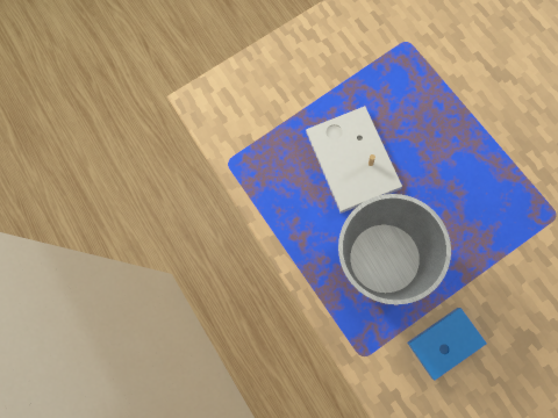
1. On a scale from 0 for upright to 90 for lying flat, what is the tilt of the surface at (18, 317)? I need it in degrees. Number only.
0
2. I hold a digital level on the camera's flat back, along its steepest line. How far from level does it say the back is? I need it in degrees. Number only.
14
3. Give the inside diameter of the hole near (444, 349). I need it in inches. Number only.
0.5
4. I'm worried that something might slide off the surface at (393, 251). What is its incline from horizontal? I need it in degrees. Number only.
0
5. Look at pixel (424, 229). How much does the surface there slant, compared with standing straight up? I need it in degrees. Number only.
7
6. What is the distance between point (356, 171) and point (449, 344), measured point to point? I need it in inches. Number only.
9.6
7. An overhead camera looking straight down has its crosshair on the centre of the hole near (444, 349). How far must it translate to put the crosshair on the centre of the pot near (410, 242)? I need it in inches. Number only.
5.1
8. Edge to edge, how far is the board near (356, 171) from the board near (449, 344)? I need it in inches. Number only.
6.5
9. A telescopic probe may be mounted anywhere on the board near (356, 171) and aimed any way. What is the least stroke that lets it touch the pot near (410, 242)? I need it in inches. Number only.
1.1
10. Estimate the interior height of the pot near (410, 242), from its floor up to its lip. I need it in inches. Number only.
3.9
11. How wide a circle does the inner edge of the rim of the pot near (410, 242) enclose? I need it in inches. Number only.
4.3
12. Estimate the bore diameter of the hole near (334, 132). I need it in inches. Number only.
0.9
